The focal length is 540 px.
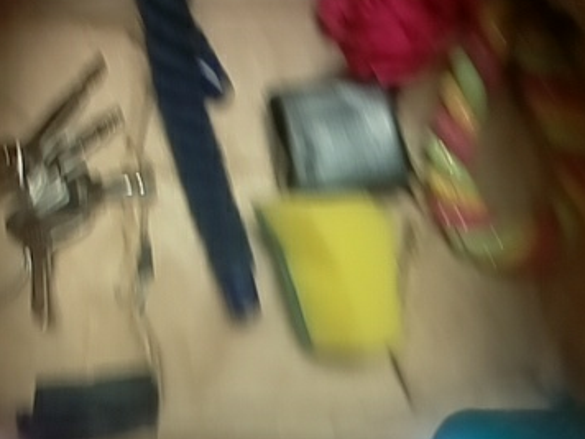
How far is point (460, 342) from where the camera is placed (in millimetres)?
218

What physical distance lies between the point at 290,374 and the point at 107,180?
10.2 centimetres

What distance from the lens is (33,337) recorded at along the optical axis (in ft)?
0.623

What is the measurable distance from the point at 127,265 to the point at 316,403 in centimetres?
8.9

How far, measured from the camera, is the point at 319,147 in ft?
0.676

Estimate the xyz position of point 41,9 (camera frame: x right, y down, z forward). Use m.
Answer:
(-0.096, -0.083, 0.204)

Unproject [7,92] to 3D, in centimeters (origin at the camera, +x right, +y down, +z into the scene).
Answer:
(-11.0, -5.1, 20.0)

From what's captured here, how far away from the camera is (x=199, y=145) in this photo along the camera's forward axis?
0.661ft

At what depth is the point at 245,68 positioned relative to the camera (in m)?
0.220

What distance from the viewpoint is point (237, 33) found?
22.1 centimetres

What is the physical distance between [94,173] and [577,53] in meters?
0.183

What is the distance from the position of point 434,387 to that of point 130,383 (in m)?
0.117

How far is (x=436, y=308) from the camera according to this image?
0.219 meters

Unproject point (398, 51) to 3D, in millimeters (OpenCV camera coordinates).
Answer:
(37, -59, 204)

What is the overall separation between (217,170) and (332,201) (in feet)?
0.148

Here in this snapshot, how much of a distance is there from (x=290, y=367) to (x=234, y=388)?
2.3 centimetres

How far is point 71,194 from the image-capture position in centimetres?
20.0

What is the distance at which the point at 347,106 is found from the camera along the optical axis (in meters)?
0.210
